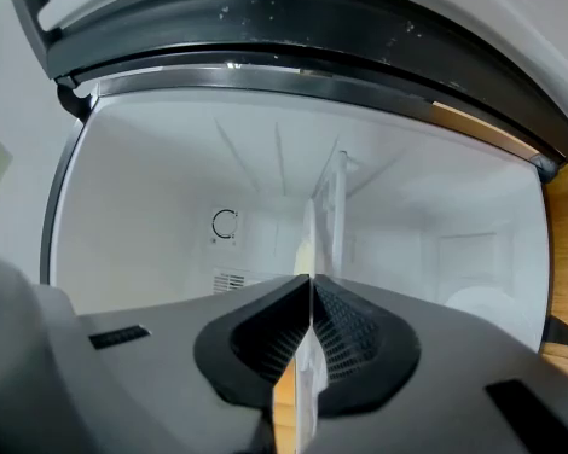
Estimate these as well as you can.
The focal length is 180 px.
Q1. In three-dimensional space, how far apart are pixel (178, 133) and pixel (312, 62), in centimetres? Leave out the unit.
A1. 11.2

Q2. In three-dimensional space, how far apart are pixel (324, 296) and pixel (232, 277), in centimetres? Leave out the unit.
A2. 21.8

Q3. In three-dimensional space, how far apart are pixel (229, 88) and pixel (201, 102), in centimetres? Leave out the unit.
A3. 1.9

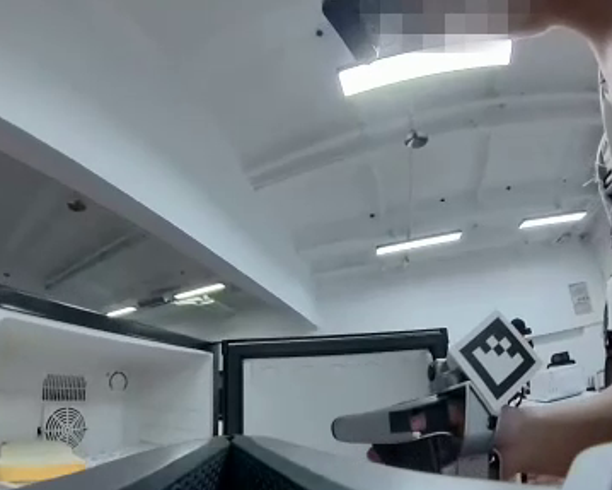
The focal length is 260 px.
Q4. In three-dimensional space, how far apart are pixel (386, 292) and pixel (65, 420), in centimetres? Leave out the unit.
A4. 517.1

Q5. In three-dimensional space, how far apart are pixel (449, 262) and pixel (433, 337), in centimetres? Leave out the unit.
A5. 529.2

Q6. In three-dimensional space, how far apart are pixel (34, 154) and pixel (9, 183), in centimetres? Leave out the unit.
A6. 190.1

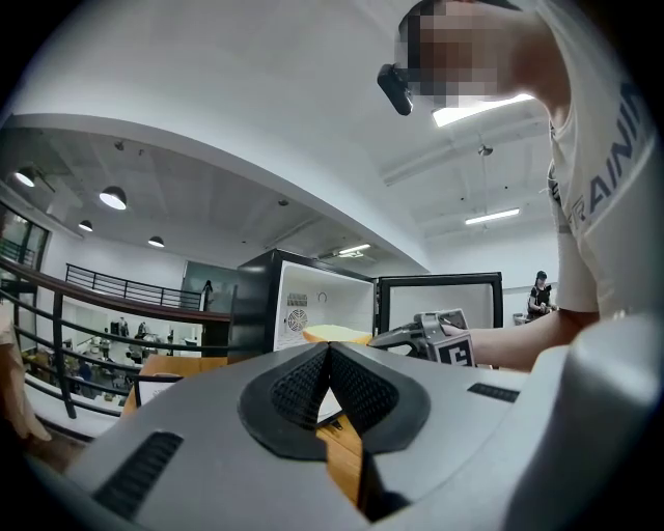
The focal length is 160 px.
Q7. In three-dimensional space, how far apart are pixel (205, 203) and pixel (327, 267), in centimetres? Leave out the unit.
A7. 395.9

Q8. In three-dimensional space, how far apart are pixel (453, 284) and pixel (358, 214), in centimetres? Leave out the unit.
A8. 176.6

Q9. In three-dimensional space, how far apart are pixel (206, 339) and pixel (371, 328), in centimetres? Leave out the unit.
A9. 412.9

